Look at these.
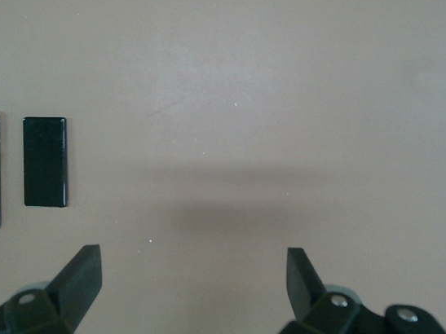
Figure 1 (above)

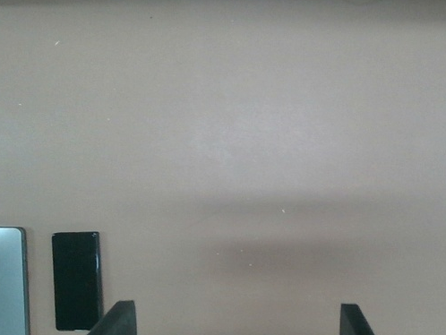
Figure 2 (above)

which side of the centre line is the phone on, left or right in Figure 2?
left
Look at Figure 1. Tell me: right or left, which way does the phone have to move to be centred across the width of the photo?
right
